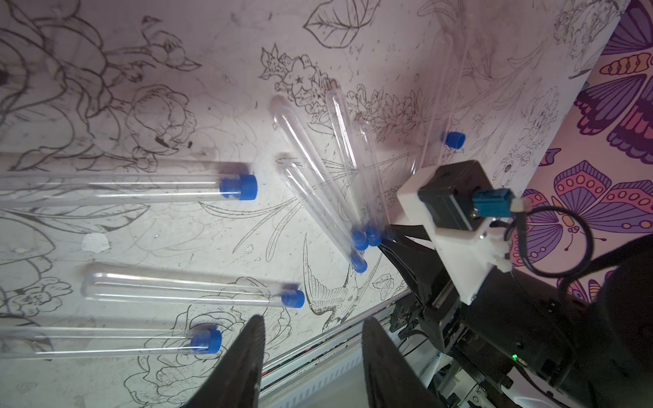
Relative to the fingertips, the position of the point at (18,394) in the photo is lower.
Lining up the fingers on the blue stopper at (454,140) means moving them 14.6 cm right and 3.1 cm up.
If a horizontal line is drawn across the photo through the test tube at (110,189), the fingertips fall below it.
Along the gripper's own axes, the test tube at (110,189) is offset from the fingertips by 10.4 cm left, 4.0 cm up and 4.4 cm forward.
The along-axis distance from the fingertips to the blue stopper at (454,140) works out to 17.8 cm.
